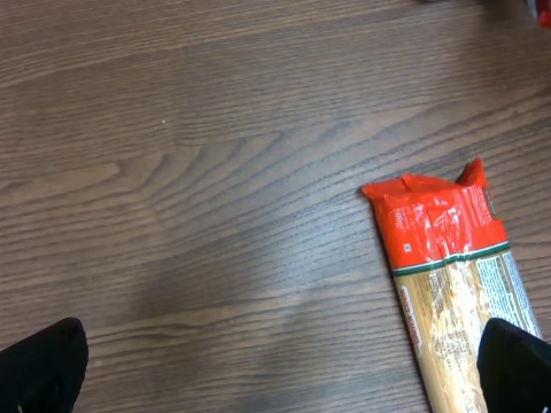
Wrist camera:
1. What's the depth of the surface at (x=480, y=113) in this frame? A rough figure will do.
30 centimeters
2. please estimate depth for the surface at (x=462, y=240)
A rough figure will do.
25 centimeters
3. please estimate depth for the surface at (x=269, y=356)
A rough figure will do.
27 centimeters
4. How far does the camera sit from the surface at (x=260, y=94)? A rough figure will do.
30 centimeters
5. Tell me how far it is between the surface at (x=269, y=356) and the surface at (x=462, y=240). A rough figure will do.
16 centimeters
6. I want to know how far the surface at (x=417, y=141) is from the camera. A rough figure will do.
30 centimeters
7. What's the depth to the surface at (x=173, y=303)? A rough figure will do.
28 centimeters
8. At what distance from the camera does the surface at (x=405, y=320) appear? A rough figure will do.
28 centimeters
